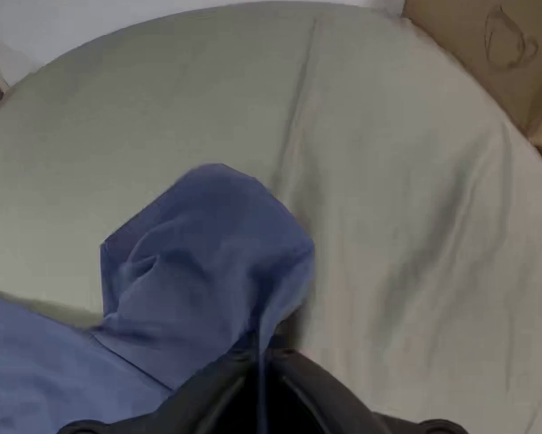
Question: Which is closer to where the photo was taken from, point [367, 220] or point [424, 381]?
Answer: point [424, 381]

Question: Is point [309, 90] farther from the camera than point [62, 266], or is it the other way around?
Answer: point [309, 90]

Question: Is point [98, 242] located more distant from the camera compared to point [336, 354]?
Answer: Yes

